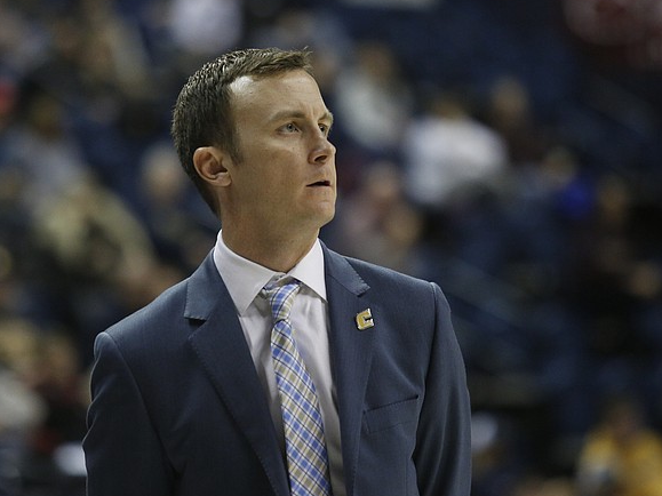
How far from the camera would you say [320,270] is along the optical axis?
15.5 feet

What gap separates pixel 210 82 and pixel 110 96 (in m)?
15.6

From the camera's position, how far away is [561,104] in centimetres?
2692

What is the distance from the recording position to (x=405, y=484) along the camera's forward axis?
453 cm

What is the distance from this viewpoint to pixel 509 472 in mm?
17110

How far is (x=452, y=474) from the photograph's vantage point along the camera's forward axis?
15.5 ft

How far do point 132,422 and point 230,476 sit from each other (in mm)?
172

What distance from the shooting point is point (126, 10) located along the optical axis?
23.3 m

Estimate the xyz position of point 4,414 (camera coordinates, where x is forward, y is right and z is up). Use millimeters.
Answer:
(13873, -1542, -784)

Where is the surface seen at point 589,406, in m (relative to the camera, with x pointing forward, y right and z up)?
(18.95, 1.66, -1.02)

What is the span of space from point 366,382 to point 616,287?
53.4 ft

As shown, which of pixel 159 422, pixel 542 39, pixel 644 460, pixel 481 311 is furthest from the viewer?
pixel 542 39

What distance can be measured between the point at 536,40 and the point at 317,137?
924 inches

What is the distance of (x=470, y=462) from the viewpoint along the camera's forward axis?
16.1 ft

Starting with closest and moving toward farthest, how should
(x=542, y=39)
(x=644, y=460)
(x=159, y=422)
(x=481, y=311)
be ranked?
1. (x=159, y=422)
2. (x=644, y=460)
3. (x=481, y=311)
4. (x=542, y=39)

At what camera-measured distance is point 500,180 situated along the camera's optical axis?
22.5 metres

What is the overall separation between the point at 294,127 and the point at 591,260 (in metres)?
16.4

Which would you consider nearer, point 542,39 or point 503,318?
point 503,318

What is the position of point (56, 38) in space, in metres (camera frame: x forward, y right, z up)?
(19.93, -1.86, 1.42)

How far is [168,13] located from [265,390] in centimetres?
1876

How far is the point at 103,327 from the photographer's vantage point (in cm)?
1578

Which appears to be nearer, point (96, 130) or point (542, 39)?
point (96, 130)

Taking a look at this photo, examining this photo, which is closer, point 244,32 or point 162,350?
point 162,350
